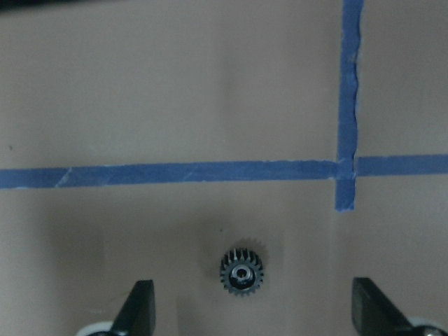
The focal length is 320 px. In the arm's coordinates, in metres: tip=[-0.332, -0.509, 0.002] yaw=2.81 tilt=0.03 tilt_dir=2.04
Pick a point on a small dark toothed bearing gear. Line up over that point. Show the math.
Small dark toothed bearing gear: pixel (241, 273)
Where the gripper would land: (250, 281)
Error right in the picture ≈ -0.004 m
Error up in the picture ≈ 0.003 m
Picture right, in the arm's axes = (cos(yaw), sin(yaw)) = (cos(2.81), sin(2.81)) = (-0.946, 0.326)
Picture up, in the arm's axes = (-sin(yaw), cos(yaw)) = (-0.326, -0.946)
Move = error right × picture right + error up × picture up = -0.004 × (-0.946, 0.326) + 0.003 × (-0.326, -0.946) = (0.003, -0.004) m
New position = tip + move = (-0.332, -0.509) + (0.003, -0.004) = (-0.329, -0.513) m
Length of the move = √(0.003² + (-0.004)²) = 0.005 m
Lined up to begin with (within 0.02 m)? 0.005 < 0.02, so yes
